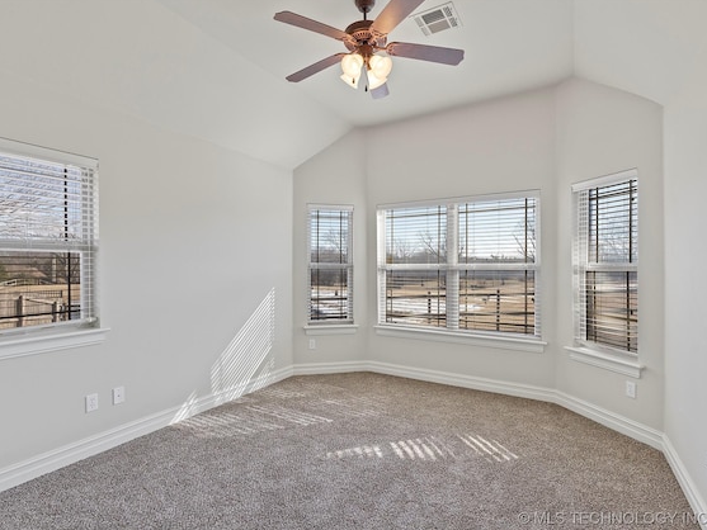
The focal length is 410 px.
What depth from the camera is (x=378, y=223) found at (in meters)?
4.98

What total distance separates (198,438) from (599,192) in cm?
384

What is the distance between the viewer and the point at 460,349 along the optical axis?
4.46 meters

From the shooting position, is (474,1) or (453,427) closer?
(474,1)

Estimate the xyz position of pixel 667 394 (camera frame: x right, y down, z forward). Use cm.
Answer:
(216, 90, 288)

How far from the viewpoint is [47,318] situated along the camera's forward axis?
8.74ft

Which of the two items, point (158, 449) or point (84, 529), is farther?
point (158, 449)

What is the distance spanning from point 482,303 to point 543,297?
1.99 feet

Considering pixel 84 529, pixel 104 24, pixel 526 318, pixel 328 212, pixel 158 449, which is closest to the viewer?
pixel 84 529

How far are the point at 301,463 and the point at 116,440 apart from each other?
140 centimetres

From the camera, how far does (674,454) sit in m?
2.66

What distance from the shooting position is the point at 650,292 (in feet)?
9.99

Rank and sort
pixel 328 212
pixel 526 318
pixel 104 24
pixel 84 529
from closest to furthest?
pixel 84 529 → pixel 104 24 → pixel 526 318 → pixel 328 212

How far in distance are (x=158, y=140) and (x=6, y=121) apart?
1015mm

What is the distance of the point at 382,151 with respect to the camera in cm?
488

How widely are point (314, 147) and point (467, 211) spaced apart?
1859 mm

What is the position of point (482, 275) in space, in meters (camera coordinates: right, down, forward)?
(1.38, 0.12, 4.40)

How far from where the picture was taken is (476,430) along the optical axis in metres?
3.29

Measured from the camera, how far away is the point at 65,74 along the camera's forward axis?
2530mm

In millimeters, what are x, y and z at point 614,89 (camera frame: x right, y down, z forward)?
(2063, -1389, 3272)

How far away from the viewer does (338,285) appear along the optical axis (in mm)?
4967

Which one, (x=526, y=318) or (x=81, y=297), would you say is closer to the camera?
(x=81, y=297)

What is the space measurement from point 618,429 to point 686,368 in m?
1.02
